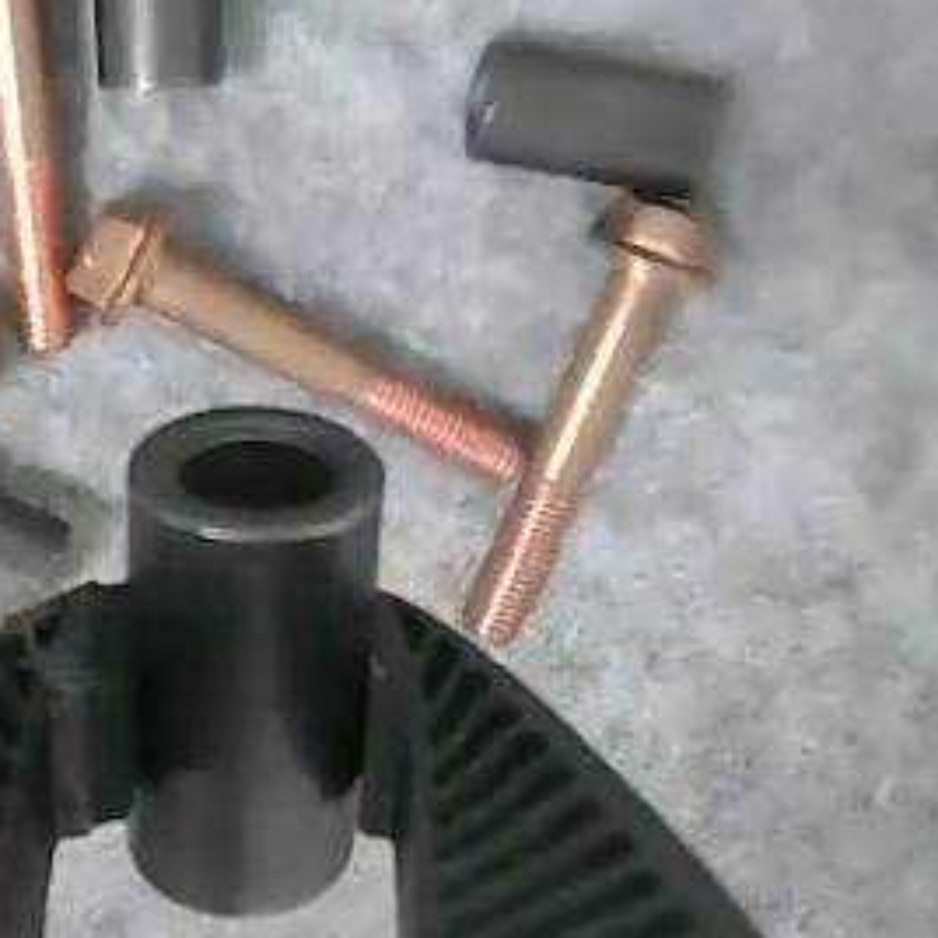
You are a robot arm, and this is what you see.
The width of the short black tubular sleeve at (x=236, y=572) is 1.8 cm.
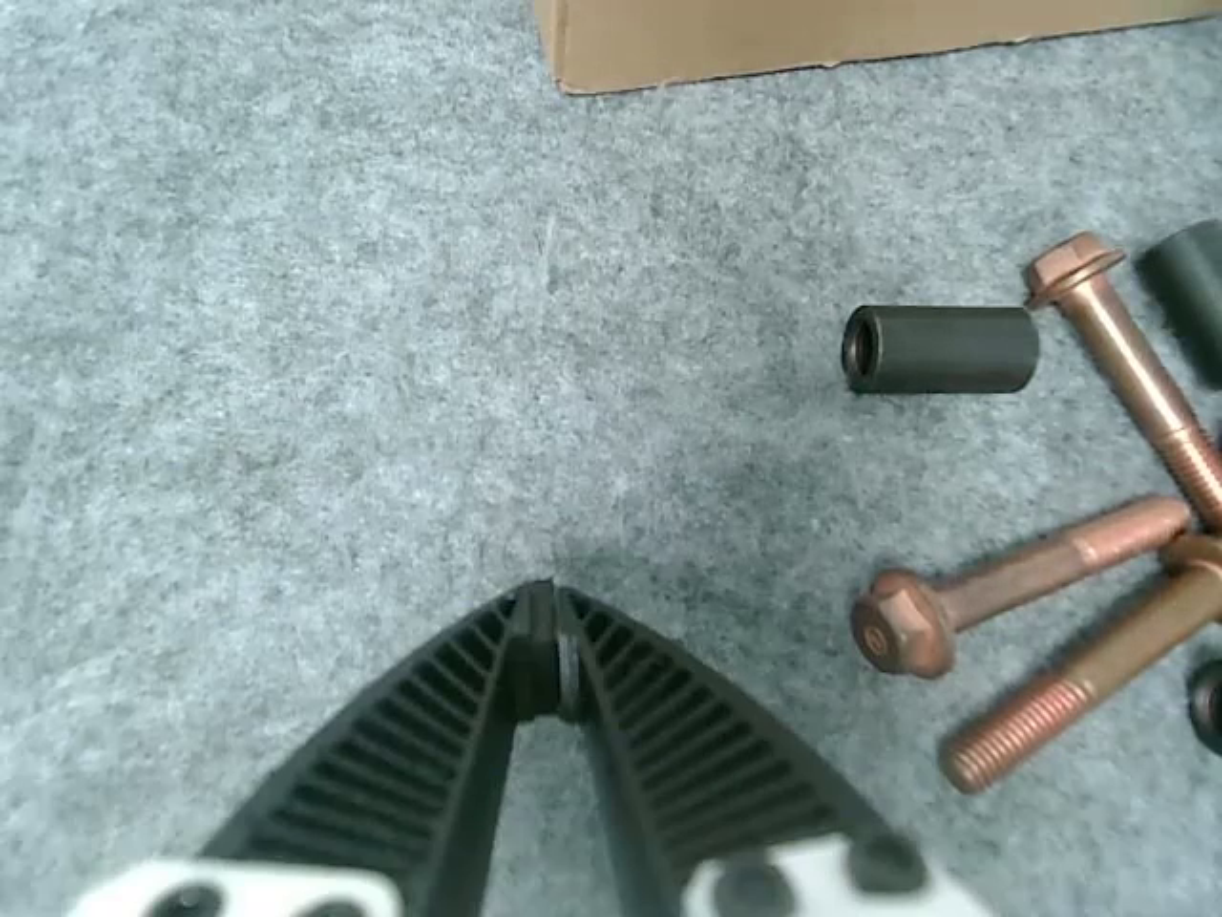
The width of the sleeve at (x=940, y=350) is 1.7 cm.
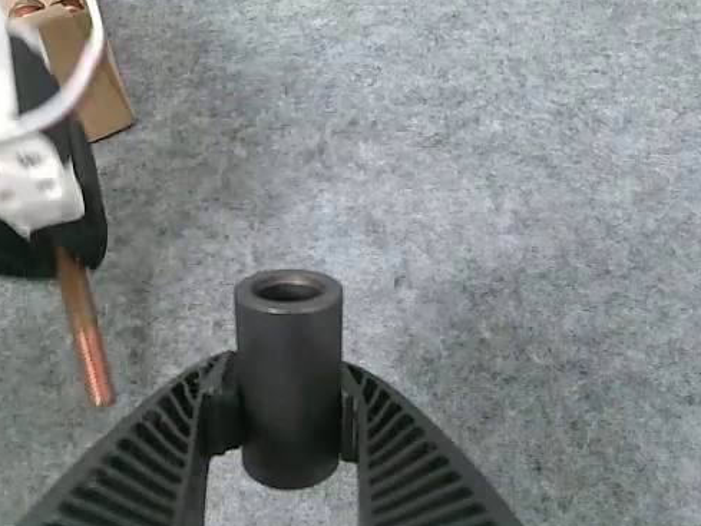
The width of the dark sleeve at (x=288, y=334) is 2.1 cm.
